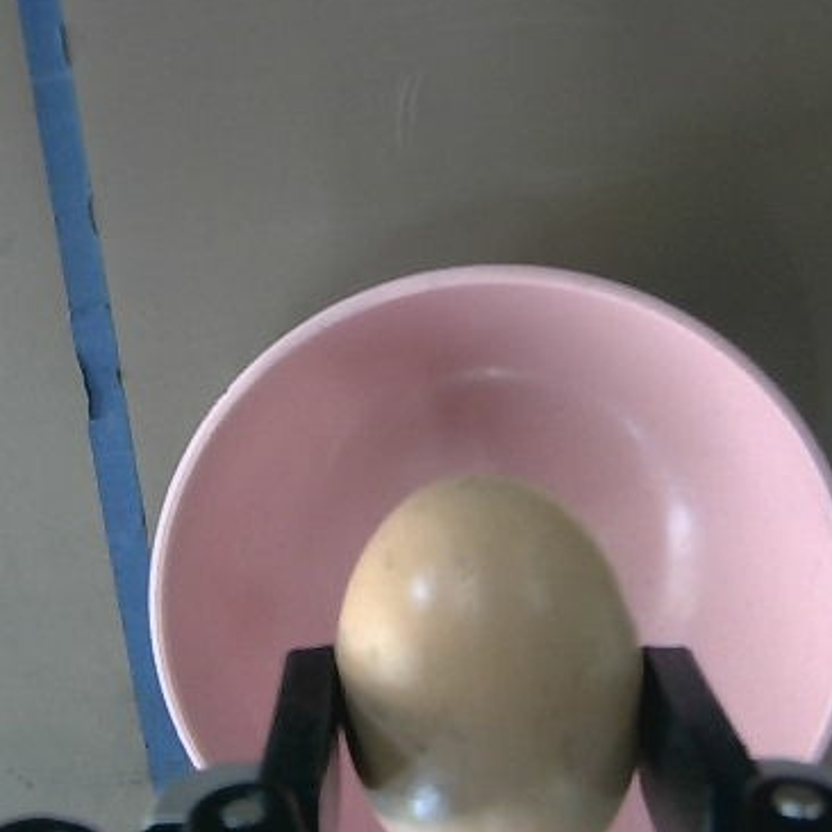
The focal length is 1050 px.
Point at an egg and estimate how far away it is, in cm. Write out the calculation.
Position in the image: (487, 660)
Endpoints: (342, 676), (639, 676)
Span in pixels = 639 - 342 = 297 px
Real span: about 4.1 cm
Depth = focal length * real span / span in pixels = 1050 * 4.1 / 297 = 14.5 cm
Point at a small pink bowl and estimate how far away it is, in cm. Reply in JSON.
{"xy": [560, 380], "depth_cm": 23.1}
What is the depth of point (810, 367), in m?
0.244
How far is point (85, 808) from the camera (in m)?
0.269
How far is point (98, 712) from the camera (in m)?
0.265
